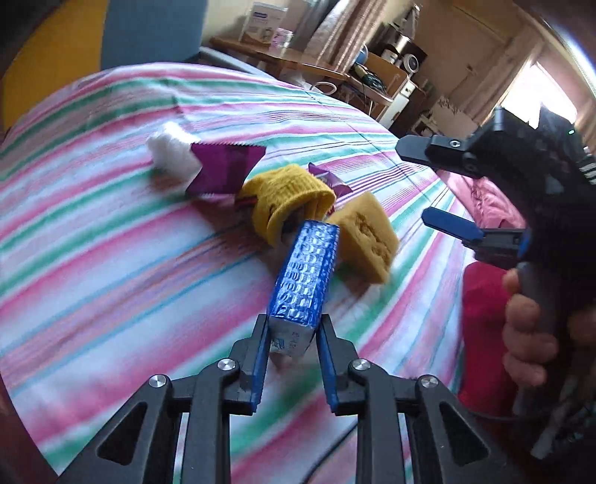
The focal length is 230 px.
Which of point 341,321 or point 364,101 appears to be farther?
point 364,101

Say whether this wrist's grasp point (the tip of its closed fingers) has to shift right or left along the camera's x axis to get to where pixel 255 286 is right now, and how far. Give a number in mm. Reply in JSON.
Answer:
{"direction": "left", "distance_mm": 27}

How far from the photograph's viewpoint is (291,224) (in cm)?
16.7

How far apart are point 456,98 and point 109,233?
120.10 inches

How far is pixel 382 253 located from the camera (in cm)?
19.5

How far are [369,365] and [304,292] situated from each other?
50 millimetres

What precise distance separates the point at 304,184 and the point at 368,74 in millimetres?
1729

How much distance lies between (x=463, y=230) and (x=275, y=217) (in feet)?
0.519

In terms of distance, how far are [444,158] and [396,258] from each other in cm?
15.9

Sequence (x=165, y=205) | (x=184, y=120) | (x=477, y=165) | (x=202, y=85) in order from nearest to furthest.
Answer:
(x=477, y=165)
(x=165, y=205)
(x=184, y=120)
(x=202, y=85)

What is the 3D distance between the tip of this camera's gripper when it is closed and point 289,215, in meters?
0.072

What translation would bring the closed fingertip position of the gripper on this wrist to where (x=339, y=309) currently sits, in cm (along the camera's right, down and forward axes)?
(3.8, 0.6, 4.9)

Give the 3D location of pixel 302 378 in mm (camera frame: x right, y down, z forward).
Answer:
(6, 80, 140)

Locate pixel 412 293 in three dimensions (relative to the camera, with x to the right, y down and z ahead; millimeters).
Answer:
(130, 37, 222)

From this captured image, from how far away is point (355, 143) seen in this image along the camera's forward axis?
38.1 cm

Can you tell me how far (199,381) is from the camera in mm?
67

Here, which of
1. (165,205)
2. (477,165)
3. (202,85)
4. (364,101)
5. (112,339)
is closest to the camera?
(477,165)

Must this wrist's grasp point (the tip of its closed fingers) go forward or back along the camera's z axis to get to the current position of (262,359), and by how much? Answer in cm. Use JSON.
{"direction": "back", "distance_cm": 4.3}

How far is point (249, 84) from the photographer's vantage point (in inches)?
13.33

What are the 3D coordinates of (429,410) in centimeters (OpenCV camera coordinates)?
(4.3, 4.8, 5.1)

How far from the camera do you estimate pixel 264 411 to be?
120 mm

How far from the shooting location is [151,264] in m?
0.143

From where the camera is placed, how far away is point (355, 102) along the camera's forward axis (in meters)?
1.462

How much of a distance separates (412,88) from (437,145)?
2.345m

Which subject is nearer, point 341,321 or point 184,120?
point 341,321

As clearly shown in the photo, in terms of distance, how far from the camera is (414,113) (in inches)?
76.03

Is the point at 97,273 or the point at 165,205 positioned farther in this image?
the point at 165,205
